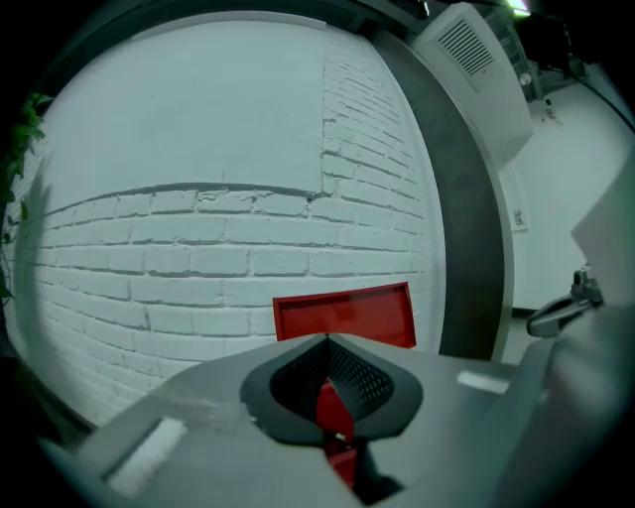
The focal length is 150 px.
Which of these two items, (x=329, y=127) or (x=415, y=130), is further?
(x=415, y=130)

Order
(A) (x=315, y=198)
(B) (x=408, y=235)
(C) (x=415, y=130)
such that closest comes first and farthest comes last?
(A) (x=315, y=198) → (B) (x=408, y=235) → (C) (x=415, y=130)

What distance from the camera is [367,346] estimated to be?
82mm

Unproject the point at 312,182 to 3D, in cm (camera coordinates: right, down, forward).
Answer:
(-1.7, -16.9, 32.1)

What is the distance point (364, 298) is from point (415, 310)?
215mm

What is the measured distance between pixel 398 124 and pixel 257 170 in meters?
0.612

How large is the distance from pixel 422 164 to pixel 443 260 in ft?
1.222

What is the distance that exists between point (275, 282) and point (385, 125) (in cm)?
65.5

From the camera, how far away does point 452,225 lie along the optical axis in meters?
0.402

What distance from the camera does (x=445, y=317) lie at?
1.343ft

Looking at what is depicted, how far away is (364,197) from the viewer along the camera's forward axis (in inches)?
14.59

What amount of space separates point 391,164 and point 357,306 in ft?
1.477

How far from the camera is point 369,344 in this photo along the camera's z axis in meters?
0.086

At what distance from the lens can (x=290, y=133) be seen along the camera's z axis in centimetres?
30.9

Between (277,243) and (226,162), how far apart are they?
0.214 meters

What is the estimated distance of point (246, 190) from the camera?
278mm

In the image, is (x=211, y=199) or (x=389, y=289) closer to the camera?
(x=211, y=199)

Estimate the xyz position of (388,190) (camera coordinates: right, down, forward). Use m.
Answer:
(0.205, -0.193, 0.401)

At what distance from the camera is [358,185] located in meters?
0.368

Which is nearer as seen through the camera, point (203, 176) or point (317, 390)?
point (317, 390)

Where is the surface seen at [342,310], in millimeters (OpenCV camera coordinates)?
(54, 125, 330)

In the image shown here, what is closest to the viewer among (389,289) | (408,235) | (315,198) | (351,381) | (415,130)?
(351,381)

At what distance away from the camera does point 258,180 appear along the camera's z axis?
28.4cm
